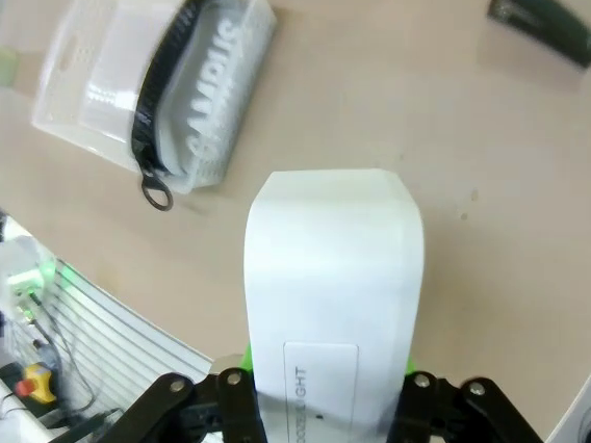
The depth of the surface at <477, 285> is 13.2 inches.
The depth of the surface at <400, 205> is 3.8 inches.
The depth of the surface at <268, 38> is 14.6 inches.
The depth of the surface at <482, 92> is 12.5 inches.
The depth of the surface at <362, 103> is 14.0 inches.
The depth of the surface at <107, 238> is 18.5 inches.
